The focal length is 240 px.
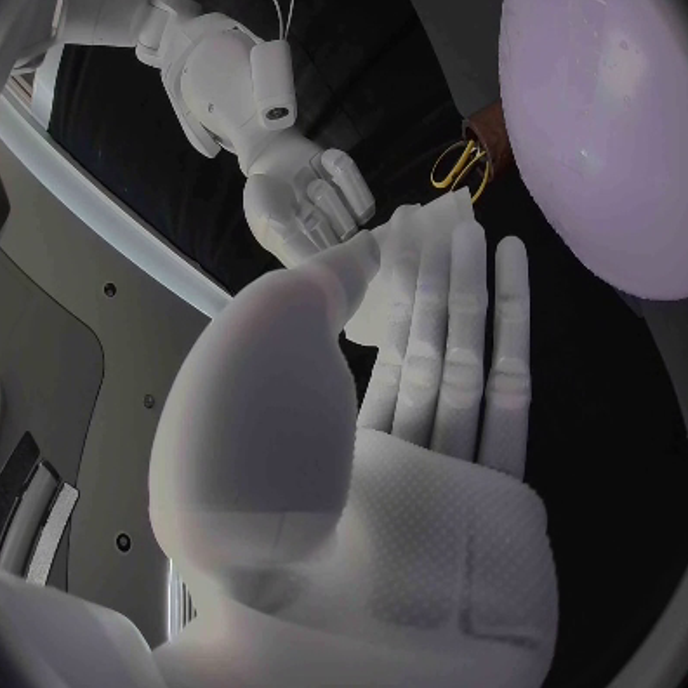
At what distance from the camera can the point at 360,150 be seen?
950mm

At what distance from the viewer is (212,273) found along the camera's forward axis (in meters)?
1.535

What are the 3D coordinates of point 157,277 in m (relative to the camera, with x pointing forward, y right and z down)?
(1.206, -1.203, -0.322)

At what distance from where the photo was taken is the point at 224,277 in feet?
5.088

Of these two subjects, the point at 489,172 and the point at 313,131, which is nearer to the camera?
the point at 489,172

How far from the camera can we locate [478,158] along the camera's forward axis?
0.872 feet

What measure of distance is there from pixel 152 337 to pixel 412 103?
1691mm

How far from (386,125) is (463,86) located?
0.640 metres

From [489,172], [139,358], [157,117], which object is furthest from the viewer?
[139,358]

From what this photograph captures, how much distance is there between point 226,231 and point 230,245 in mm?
93

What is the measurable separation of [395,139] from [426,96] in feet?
0.716

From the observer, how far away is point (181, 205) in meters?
1.104

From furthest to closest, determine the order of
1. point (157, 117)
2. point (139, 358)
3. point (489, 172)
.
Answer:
point (139, 358)
point (157, 117)
point (489, 172)

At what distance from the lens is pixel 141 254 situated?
112.6 cm

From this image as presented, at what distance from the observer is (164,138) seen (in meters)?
0.794

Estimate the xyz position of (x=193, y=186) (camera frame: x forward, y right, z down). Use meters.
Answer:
(1.021, -0.833, -0.681)

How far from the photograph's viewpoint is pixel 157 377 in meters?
1.118

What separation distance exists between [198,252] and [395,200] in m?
1.315

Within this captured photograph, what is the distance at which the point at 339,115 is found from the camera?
83.3 centimetres

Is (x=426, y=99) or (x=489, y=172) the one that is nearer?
(x=489, y=172)

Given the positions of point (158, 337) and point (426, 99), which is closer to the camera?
point (426, 99)

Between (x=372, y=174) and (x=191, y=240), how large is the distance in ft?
3.914

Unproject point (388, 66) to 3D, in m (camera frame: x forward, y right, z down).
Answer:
(0.669, 0.183, -0.880)
